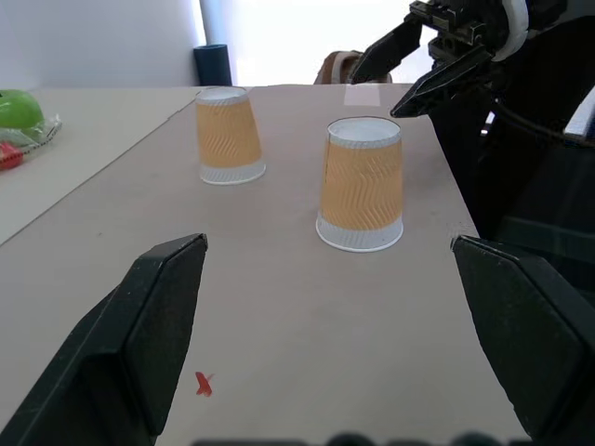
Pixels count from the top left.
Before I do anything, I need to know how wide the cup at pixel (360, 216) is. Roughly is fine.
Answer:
6 cm
